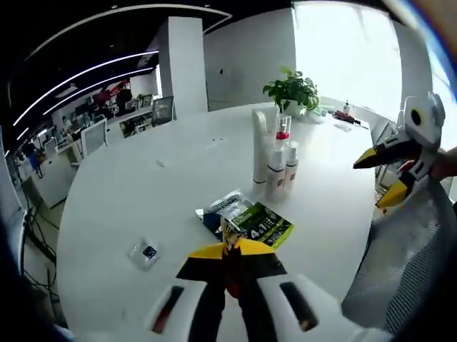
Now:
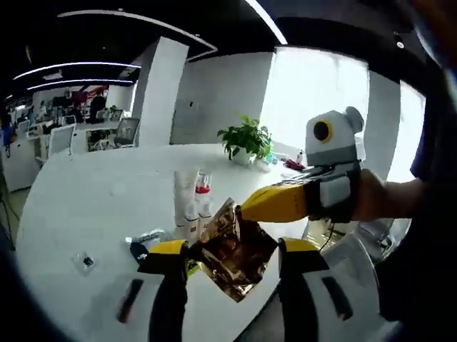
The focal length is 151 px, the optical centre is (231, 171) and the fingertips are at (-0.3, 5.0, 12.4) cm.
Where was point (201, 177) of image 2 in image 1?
[279, 119]
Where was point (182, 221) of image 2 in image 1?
[264, 175]
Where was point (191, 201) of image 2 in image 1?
[273, 149]
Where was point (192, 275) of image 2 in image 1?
[287, 238]
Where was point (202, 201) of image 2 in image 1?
[288, 147]
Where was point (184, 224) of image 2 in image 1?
[267, 179]
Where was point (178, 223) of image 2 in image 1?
[258, 179]
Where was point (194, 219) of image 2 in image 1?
[281, 170]
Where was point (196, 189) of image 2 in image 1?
[277, 135]
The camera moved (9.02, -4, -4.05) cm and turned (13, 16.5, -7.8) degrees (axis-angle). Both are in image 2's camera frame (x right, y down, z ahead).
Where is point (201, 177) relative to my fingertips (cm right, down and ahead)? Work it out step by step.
Match in image 1: (279, 119)
Lens distortion: too large to triangulate
Depth by eye ≈ 35.3 cm
Right of the camera ≈ -7.2 cm
Down from the camera ≈ 1.4 cm
From the fingertips = (right, down, depth) - fingertips = (-7.2, 1.4, 35.3) - (-0.3, 5.0, 12.4) = (-6.9, -3.6, 22.9) cm
Between the fingers? no
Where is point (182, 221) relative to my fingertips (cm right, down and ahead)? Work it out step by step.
Match in image 1: (264, 175)
Lens distortion: too large to triangulate
Depth by eye ≈ 33.1 cm
Right of the camera ≈ -11.6 cm
Down from the camera ≈ 11.9 cm
From the fingertips = (right, down, depth) - fingertips = (-11.6, 11.9, 33.1) - (-0.3, 5.0, 12.4) = (-11.3, 6.9, 20.7) cm
Between the fingers? no
